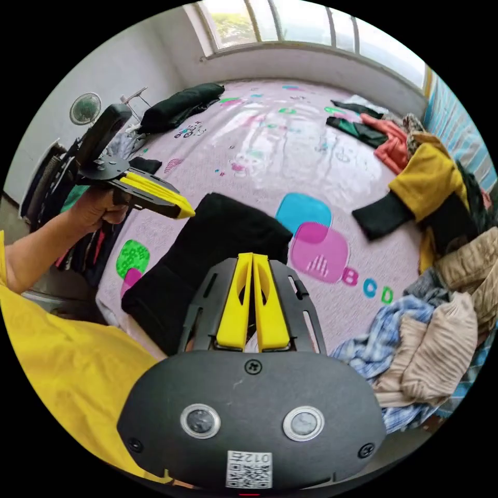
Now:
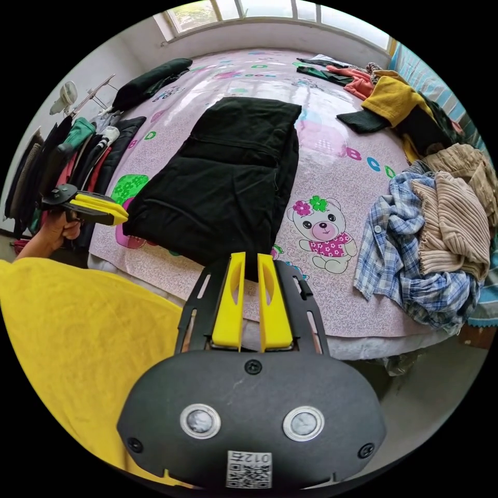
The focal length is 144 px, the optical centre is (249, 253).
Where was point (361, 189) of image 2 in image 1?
[337, 324]
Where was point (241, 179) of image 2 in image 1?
hidden
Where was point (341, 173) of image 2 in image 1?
[322, 305]
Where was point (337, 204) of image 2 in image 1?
hidden
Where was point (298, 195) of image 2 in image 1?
hidden
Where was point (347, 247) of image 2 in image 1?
hidden
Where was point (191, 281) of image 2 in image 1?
hidden
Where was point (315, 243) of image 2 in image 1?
hidden
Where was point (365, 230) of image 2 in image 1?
hidden
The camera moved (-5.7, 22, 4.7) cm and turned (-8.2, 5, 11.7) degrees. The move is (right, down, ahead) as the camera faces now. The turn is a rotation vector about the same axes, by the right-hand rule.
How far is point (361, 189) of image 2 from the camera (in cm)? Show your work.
Match in image 1: (337, 324)
Lens distortion: too large to triangulate
Estimated depth ≈ 24.7 cm
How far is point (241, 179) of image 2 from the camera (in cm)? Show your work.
Match in image 1: hidden, so can't triangulate
Estimated depth ≈ 21.9 cm
